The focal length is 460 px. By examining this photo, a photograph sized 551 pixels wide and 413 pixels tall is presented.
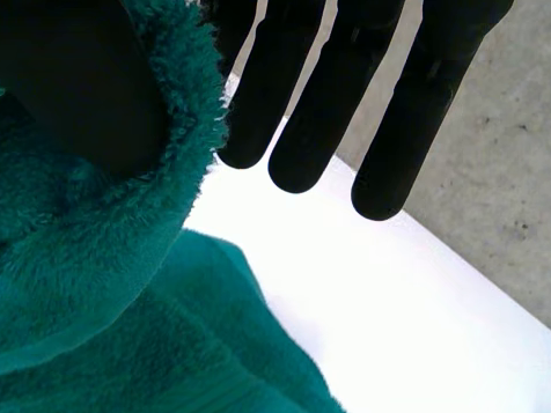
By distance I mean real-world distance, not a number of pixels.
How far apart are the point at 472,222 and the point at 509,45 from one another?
8.52 inches

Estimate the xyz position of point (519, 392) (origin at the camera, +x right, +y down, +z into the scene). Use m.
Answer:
(0.202, 0.155, 0.396)

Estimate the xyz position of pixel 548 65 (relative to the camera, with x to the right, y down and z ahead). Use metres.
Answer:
(0.307, -0.160, 0.540)

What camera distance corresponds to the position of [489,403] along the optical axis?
360 mm

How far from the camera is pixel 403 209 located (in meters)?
0.645

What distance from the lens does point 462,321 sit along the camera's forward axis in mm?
459

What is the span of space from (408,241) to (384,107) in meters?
0.196

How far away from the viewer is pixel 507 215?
58.1 cm

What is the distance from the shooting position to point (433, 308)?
0.452 m

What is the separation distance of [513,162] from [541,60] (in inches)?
4.66

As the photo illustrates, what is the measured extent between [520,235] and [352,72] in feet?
1.700

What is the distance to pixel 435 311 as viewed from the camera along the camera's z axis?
0.450 meters

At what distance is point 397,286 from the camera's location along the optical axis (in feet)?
1.495

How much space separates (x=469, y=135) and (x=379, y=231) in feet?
0.579

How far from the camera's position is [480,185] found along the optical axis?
59.3 centimetres

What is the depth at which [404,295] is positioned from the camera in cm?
44.6

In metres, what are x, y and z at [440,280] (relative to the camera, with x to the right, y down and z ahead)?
(0.180, 0.081, 0.517)
